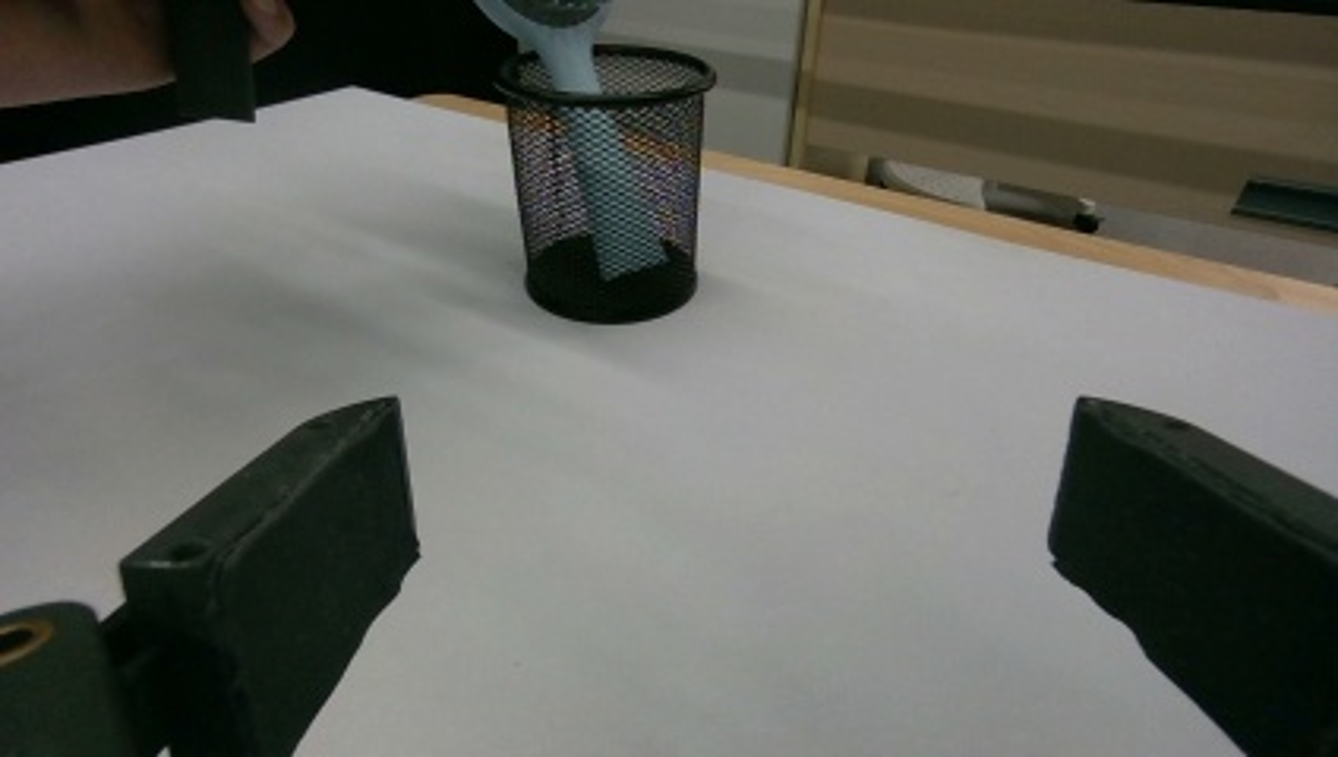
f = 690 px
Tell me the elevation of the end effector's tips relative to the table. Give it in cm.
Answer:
roughly 8.8 centimeters
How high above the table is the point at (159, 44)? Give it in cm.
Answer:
roughly 10.9 centimeters
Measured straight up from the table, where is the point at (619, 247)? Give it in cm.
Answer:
roughly 3.5 centimeters
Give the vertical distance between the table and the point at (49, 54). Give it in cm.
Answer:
roughly 11.1 centimeters
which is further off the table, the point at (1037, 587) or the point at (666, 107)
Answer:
the point at (666, 107)
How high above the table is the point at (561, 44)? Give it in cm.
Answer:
roughly 10.3 centimeters
